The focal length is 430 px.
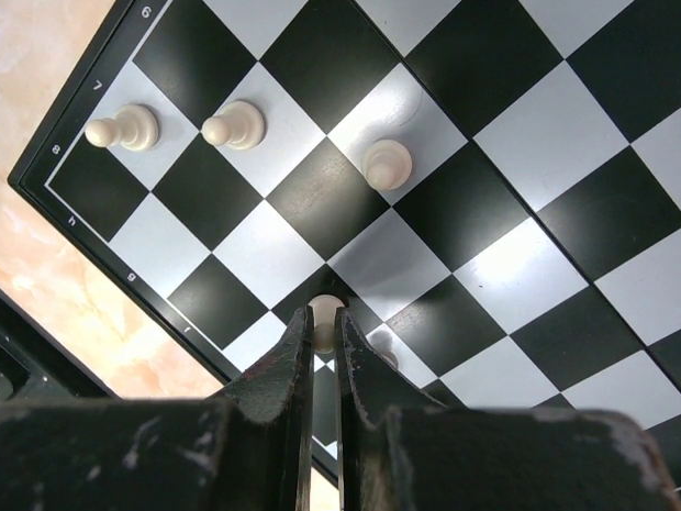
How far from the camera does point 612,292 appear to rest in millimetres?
142

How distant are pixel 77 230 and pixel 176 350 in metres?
0.071

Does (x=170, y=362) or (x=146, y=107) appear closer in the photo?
(x=146, y=107)

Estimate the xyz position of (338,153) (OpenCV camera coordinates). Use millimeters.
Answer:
(-1, -34, 142)

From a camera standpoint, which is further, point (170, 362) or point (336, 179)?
point (170, 362)

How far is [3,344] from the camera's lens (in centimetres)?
22.6

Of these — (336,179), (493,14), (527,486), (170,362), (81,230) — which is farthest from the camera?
(170,362)

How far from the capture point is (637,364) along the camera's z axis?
150mm

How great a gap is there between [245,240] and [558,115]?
0.363 feet

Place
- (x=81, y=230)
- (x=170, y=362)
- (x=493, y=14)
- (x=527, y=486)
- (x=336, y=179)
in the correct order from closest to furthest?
(x=527, y=486)
(x=493, y=14)
(x=336, y=179)
(x=81, y=230)
(x=170, y=362)

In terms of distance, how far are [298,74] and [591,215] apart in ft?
0.335

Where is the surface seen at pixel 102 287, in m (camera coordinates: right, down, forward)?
(-0.113, 0.015, 0.201)

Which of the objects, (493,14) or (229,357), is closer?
(493,14)

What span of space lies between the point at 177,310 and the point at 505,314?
129 millimetres

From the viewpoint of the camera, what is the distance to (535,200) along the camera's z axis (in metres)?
0.136

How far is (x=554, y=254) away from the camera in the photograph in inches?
5.54

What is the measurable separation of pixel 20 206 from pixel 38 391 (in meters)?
0.109

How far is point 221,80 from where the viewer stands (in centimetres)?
14.0

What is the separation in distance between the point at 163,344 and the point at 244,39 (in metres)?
0.144

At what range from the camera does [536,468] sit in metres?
0.031

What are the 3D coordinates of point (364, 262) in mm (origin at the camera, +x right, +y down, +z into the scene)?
(8, 2, 154)

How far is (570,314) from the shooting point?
0.483 feet

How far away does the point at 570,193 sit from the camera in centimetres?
13.3
